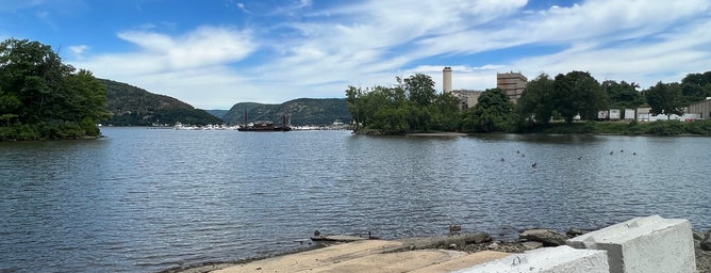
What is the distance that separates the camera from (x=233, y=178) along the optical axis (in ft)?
134

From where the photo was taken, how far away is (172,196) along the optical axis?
30758mm

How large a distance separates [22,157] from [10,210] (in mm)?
37870

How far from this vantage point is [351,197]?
30211 millimetres

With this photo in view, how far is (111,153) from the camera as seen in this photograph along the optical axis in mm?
70273

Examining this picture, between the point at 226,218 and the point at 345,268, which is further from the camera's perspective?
the point at 226,218

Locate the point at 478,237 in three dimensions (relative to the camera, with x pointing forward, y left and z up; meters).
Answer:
(18.38, -4.22, -3.45)

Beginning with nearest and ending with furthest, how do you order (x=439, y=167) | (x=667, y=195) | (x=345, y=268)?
(x=345, y=268), (x=667, y=195), (x=439, y=167)

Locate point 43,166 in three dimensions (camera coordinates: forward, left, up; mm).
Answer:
(46630, 27272, -2651)

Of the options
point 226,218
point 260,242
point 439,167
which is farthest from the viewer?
point 439,167

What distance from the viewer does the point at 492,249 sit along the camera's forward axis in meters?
16.7

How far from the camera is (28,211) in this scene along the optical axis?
24.9 meters

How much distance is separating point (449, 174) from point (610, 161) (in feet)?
74.2

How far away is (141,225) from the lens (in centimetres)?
2211

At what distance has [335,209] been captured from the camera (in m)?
26.4

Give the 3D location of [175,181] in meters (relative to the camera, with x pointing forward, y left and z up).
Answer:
(38.52, 13.00, -3.26)

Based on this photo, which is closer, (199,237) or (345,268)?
(345,268)

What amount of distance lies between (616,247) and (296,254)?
10.1 m

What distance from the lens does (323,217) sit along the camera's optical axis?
24.4 metres

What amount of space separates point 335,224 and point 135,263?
28.1ft

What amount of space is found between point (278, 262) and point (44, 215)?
50.7ft

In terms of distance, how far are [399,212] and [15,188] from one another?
23.7 m
